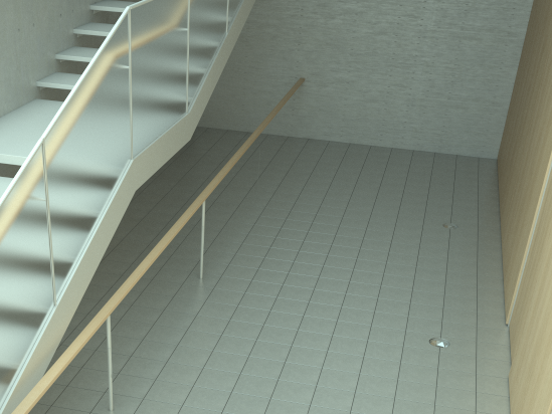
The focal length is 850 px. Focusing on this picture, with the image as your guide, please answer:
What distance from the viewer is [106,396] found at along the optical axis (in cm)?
660

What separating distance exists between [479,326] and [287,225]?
302cm

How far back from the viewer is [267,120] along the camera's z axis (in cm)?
1158

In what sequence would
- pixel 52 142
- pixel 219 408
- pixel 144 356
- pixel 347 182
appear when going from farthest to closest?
1. pixel 347 182
2. pixel 144 356
3. pixel 219 408
4. pixel 52 142

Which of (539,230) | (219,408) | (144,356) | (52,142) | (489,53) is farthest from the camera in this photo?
(489,53)

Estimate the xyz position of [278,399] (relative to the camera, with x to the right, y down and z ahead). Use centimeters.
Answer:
(3, 149, 676)

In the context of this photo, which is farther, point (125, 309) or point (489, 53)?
point (489, 53)

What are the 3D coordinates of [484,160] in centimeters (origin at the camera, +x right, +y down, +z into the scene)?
(308, -61, 1382)

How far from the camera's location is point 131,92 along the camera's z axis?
21.8 ft

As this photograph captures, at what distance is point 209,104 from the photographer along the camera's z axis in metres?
14.5

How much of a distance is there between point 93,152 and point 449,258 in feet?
16.9

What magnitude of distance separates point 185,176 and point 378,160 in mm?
3023

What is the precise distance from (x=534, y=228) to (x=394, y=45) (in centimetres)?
619

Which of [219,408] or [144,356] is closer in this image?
[219,408]

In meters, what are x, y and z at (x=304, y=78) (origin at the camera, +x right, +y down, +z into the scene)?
(0.40, -1.80, 14.07)

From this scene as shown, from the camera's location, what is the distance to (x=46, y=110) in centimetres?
830

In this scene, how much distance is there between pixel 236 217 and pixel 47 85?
295cm

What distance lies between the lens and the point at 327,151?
541 inches

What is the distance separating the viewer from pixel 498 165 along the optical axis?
44.0ft

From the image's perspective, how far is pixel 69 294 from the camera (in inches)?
224

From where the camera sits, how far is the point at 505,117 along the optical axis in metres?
13.7

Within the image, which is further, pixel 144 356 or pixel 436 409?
pixel 144 356

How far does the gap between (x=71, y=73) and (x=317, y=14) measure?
5.57m
